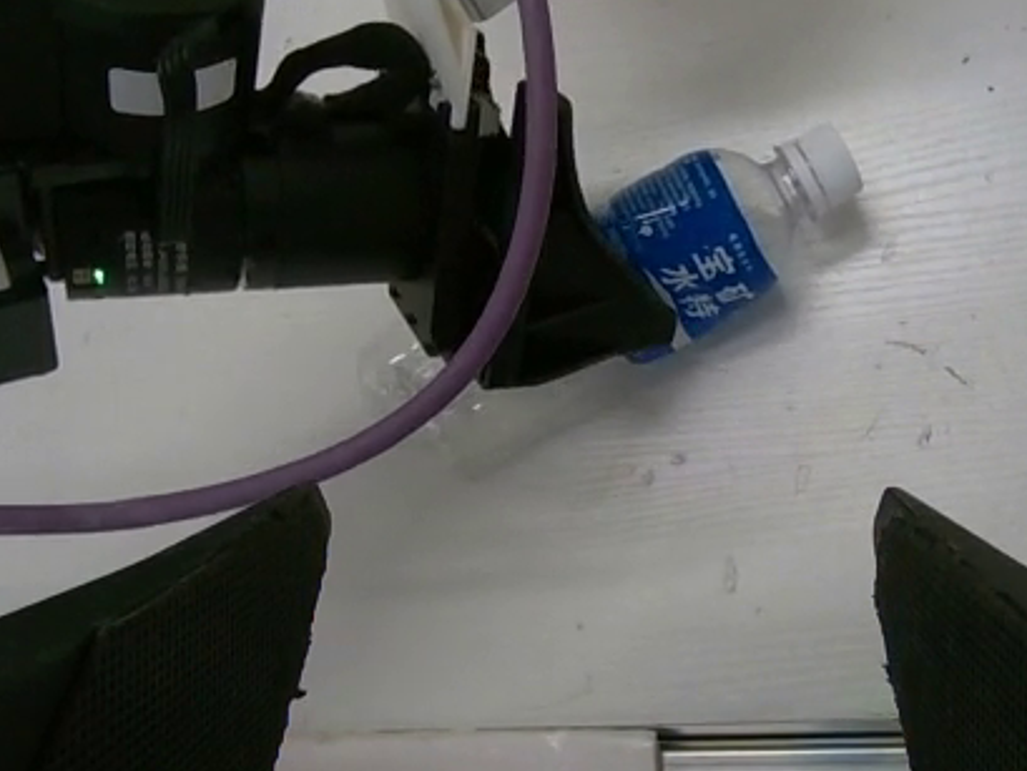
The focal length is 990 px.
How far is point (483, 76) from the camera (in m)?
0.303
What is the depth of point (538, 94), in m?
0.273
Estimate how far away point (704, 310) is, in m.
0.381
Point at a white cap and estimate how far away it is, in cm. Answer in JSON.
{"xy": [819, 156], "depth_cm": 37.6}
